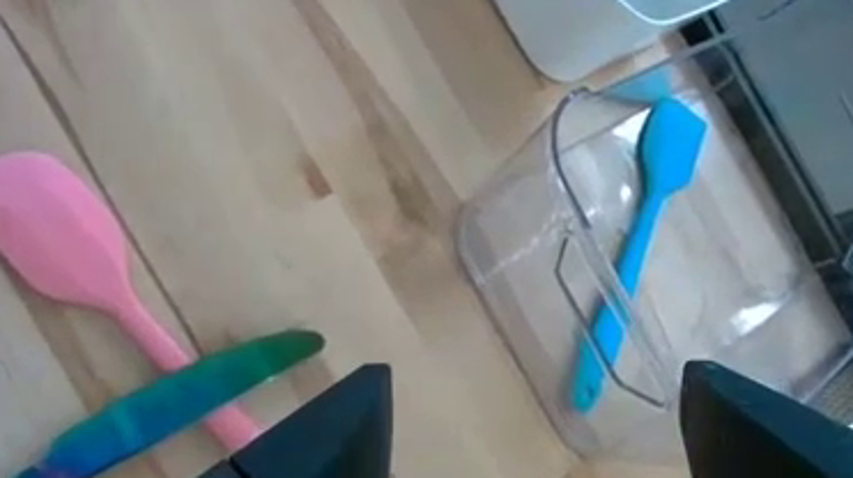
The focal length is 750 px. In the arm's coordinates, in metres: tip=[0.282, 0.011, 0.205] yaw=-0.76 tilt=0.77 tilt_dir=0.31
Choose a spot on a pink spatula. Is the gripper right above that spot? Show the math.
Pink spatula: at (54, 244)
Going straight down, the gripper lands at: (278, 464)
Gap right in the image ≈ -0.091 m
Gap up in the image ≈ 0.077 m
Image right, in the arm's axes = (cos(yaw), sin(yaw)) = (cos(-0.76), sin(-0.76)) = (0.725, -0.689)
Image up, in the arm's axes = (-sin(yaw), cos(yaw)) = (0.689, 0.725)
Move = gap right × image right + gap up × image up = -0.091 × (0.725, -0.689) + 0.077 × (0.689, 0.725) = (-0.013, 0.119) m
Goal = tip + move = (0.282, 0.011) + (-0.013, 0.119) = (0.269, 0.130) m
Length of the move = √((-0.013)² + 0.119²) = 0.120 m
Lined up (within 0.02 m)? 0.120 ≥ 0.02, so no
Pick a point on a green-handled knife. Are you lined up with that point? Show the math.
Green-handled knife: at (123, 428)
Going straight down, the gripper lands at: (278, 464)
Gap right in the image ≈ -0.058 m
Gap up in the image ≈ 0.011 m
Image right, in the arm's axes = (cos(yaw), sin(yaw)) = (cos(-0.76), sin(-0.76)) = (0.725, -0.689)
Image up, in the arm's axes = (-sin(yaw), cos(yaw)) = (0.689, 0.725)
Move = gap right × image right + gap up × image up = -0.058 × (0.725, -0.689) + 0.011 × (0.689, 0.725) = (-0.034, 0.048) m
Goal = tip + move = (0.282, 0.011) + (-0.034, 0.048) = (0.248, 0.059) m
Length of the move = √((-0.034)² + 0.048²) = 0.059 m
Lined up (within 0.02 m)? 0.059 ≥ 0.02, so no
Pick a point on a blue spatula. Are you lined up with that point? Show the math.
Blue spatula: at (638, 244)
Going straight down, the gripper lands at: (278, 464)
Gap right in the image ≈ 0.184 m
Gap up in the image ≈ 0.121 m
Image right, in the arm's axes = (cos(yaw), sin(yaw)) = (cos(-0.76), sin(-0.76)) = (0.725, -0.689)
Image up, in the arm's axes = (-sin(yaw), cos(yaw)) = (0.689, 0.725)
Move = gap right × image right + gap up × image up = 0.184 × (0.725, -0.689) + 0.121 × (0.689, 0.725) = (0.217, -0.039) m
Goal = tip + move = (0.282, 0.011) + (0.217, -0.039) = (0.499, -0.028) m
Length of the move = √(0.217² + (-0.039)²) = 0.220 m
Lined up (within 0.02 m)? 0.220 ≥ 0.02, so no
